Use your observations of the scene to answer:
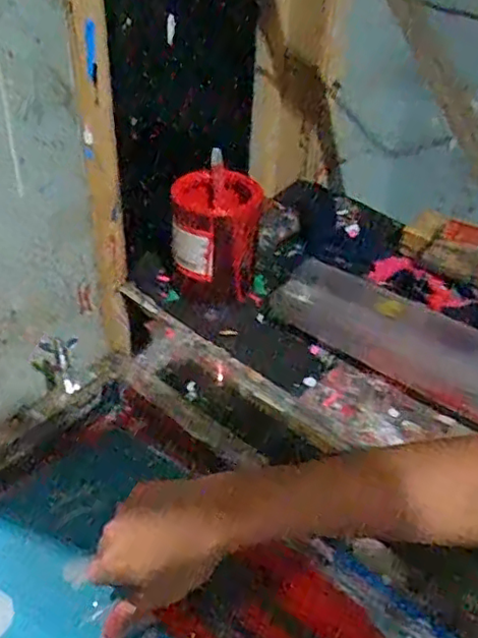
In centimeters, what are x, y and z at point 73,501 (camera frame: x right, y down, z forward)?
(-14.9, 16.4, 56.8)

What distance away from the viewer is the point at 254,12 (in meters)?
0.720

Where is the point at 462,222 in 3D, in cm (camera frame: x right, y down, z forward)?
(28.9, -12.6, 83.9)

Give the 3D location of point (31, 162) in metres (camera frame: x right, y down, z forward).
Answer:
(-0.212, -0.160, 0.631)

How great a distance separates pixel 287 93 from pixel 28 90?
44.5 centimetres

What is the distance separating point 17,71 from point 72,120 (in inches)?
3.45

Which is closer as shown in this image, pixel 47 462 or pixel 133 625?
pixel 133 625

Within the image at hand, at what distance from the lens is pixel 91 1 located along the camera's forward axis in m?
0.616

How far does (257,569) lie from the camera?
20.82 inches

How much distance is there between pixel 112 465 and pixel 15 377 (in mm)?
221

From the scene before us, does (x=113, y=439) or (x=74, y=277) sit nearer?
(x=113, y=439)

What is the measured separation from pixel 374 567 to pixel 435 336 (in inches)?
11.20

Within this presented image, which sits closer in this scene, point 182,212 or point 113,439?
point 113,439

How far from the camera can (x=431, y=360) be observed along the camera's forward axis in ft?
2.295

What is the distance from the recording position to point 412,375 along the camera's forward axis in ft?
2.309

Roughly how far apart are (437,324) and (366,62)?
0.304 metres

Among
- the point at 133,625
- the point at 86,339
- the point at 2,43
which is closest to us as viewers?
the point at 133,625

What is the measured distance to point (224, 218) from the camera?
75.3cm

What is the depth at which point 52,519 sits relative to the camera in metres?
0.556

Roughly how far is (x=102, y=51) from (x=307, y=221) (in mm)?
380

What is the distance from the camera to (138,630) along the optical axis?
1.615ft

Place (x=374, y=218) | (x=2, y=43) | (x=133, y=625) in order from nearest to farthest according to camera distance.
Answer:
1. (x=133, y=625)
2. (x=2, y=43)
3. (x=374, y=218)

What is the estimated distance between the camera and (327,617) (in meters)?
0.511
